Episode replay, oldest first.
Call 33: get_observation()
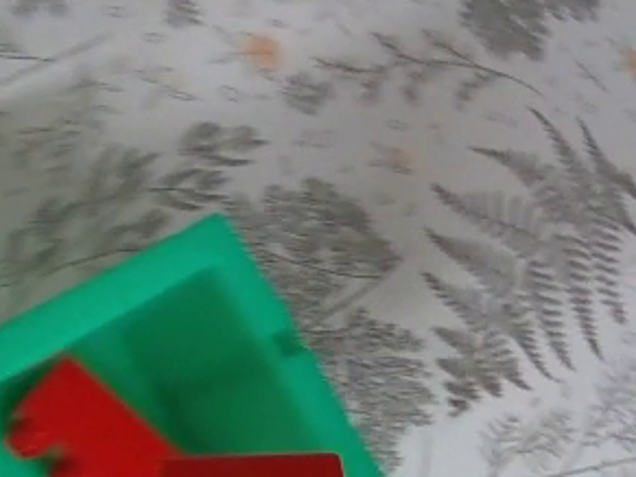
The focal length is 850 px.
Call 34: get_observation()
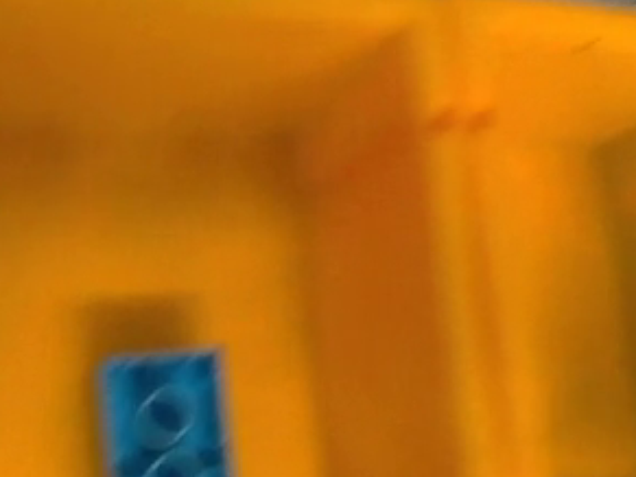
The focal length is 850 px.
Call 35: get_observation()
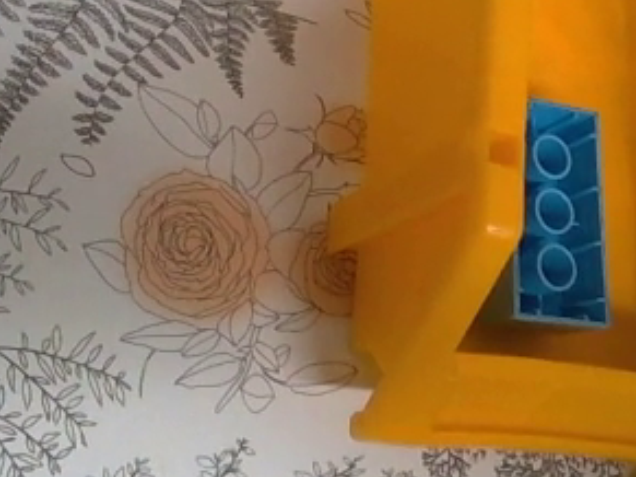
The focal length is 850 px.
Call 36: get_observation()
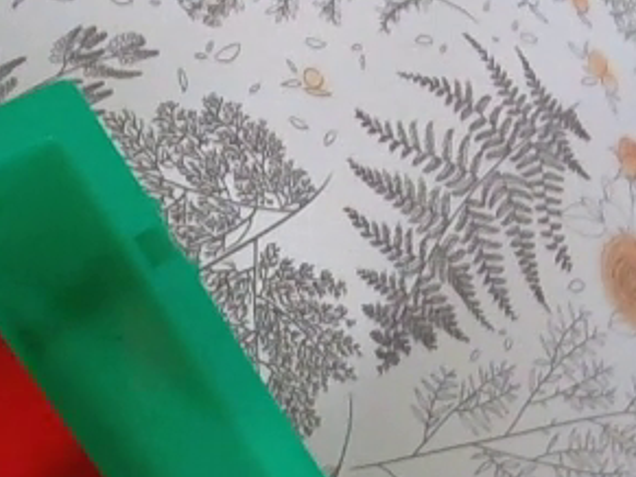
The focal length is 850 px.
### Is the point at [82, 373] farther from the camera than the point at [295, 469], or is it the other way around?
The point at [82, 373]

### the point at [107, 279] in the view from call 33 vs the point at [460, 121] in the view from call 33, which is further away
The point at [460, 121] in the view from call 33

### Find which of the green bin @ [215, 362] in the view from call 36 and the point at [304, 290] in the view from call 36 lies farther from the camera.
The point at [304, 290] in the view from call 36

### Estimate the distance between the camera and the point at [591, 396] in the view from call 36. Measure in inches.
12.5in

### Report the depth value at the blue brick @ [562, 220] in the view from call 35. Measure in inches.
9.6in

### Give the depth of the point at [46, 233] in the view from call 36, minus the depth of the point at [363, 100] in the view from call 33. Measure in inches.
-6.9in

